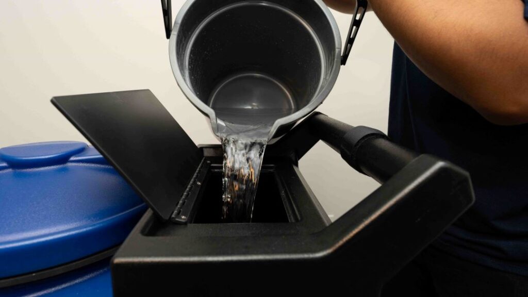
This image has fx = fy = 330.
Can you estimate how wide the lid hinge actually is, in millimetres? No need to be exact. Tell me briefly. I'd say 24 mm.
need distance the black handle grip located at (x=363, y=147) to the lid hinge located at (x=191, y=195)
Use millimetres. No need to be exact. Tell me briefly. The distance is about 272 mm.
